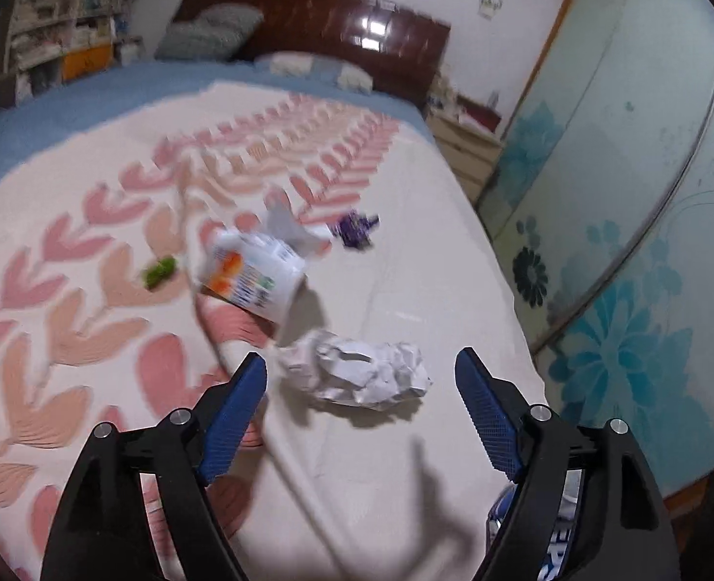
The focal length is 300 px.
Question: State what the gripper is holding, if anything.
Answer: Nothing; its jaws are open.

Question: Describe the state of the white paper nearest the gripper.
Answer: The white paper is crumpled up.

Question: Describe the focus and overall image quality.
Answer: Somewhat soft and blurry.

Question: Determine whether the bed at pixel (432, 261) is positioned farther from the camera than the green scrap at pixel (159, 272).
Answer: yes

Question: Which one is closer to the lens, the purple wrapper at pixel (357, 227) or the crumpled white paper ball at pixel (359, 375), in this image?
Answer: That's the crumpled white paper ball.

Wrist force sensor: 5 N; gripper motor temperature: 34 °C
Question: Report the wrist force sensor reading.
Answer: The wrist force sensor reads 5 N.

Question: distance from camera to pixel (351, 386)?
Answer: Estimated at 143 millimetres.

